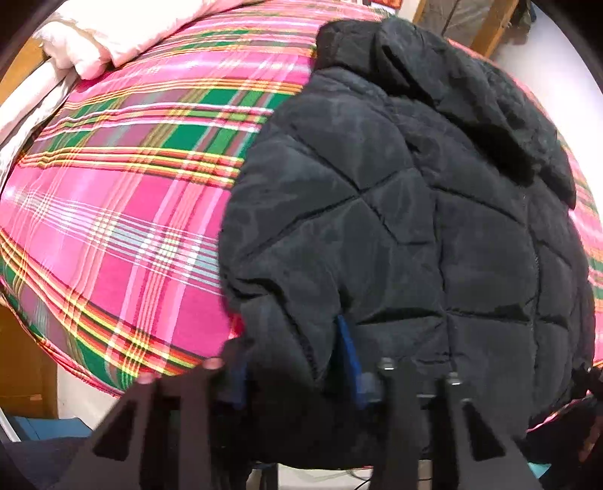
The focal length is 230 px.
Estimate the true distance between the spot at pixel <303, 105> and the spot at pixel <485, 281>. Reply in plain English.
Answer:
The distance from the spot at pixel <303, 105> to the spot at pixel <485, 281> is 177 millimeters.
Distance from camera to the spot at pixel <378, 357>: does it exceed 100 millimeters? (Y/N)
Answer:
N
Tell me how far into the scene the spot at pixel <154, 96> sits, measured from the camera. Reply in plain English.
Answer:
The depth of the spot at pixel <154, 96> is 196 millimeters.
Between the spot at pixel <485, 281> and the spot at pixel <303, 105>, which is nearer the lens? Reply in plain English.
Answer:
Out of the spot at pixel <303, 105> and the spot at pixel <485, 281>, closest to the camera is the spot at pixel <485, 281>.
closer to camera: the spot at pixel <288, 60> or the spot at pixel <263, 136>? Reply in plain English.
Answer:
For the spot at pixel <288, 60> versus the spot at pixel <263, 136>, closer to the camera is the spot at pixel <263, 136>.
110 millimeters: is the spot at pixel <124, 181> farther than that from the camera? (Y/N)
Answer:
Y
